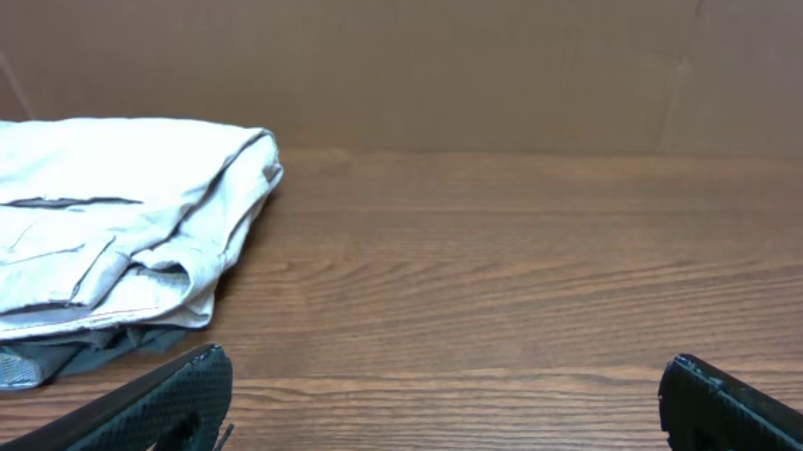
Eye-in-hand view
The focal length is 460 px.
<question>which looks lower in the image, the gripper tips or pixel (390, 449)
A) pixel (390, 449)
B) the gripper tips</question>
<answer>A) pixel (390, 449)</answer>
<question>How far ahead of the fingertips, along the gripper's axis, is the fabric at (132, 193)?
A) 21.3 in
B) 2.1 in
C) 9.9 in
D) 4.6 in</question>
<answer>C) 9.9 in</answer>
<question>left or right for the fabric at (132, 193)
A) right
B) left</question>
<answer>B) left</answer>
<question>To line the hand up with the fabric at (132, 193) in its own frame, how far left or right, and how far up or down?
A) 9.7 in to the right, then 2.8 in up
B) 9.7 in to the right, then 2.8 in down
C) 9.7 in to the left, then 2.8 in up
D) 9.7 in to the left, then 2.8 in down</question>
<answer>D) 9.7 in to the left, then 2.8 in down</answer>
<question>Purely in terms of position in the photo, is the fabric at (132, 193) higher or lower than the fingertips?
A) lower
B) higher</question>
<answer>B) higher</answer>
